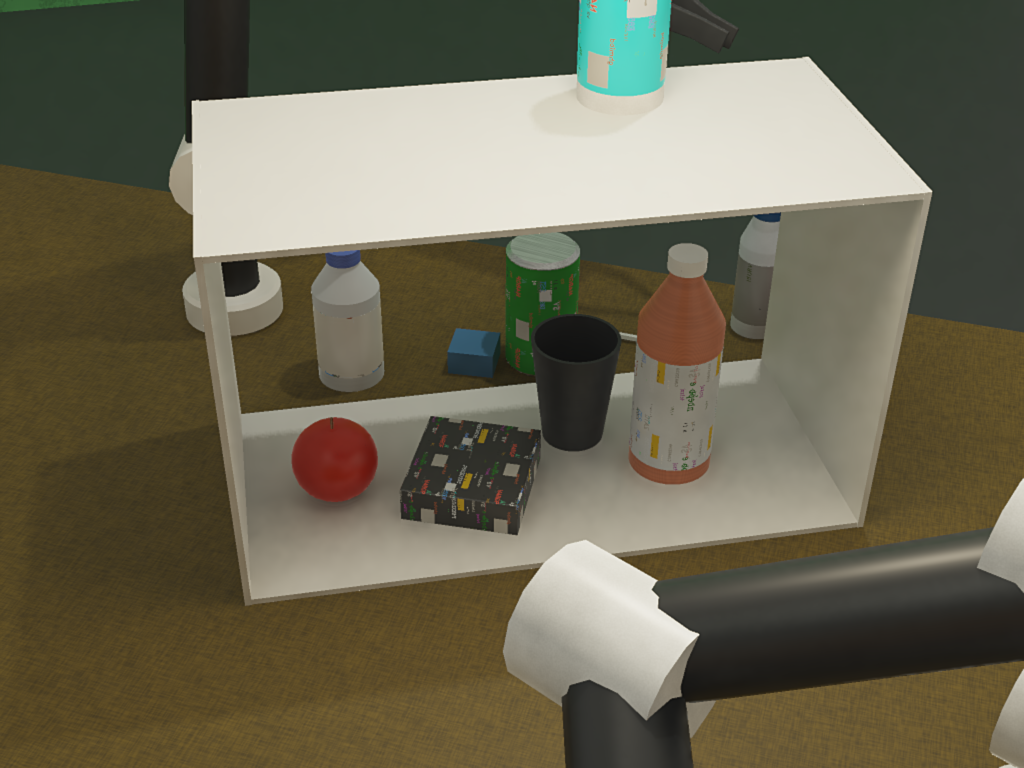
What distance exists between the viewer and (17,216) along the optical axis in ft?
4.976

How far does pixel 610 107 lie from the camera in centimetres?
103.1

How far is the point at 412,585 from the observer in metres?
1.056

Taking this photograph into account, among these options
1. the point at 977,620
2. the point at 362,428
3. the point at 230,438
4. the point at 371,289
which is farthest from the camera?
the point at 371,289

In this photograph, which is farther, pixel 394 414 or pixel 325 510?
pixel 394 414

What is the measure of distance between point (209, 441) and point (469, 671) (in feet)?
1.147

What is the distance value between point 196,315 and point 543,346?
362 mm

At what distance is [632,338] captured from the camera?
1.321 m

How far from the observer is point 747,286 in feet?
4.277

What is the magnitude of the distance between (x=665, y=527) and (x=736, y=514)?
61 mm

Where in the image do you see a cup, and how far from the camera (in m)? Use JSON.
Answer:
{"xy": [574, 384], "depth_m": 1.130}

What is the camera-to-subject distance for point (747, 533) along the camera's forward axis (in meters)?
1.099

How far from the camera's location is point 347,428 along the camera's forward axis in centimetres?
110.3

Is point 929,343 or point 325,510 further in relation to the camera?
point 929,343

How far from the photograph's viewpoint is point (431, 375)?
127.9 cm

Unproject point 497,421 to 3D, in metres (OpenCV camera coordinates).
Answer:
(-0.013, 0.033, 1.215)

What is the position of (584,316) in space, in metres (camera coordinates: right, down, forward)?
(0.061, -0.057, 1.172)

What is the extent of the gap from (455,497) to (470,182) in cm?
26.6
